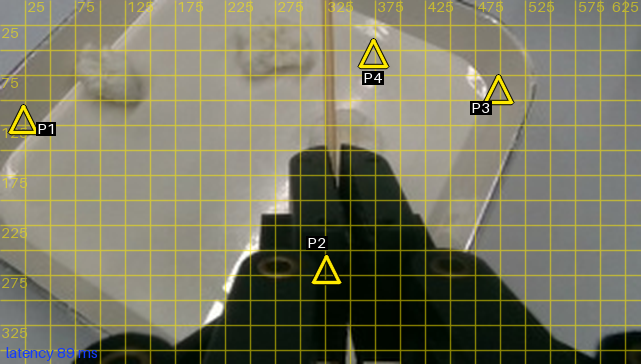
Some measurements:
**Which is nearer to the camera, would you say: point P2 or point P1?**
point P2

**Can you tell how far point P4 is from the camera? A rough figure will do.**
184 mm

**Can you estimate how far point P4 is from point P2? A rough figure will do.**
124 mm

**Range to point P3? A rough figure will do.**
176 mm

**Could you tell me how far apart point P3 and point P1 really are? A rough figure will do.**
163 mm

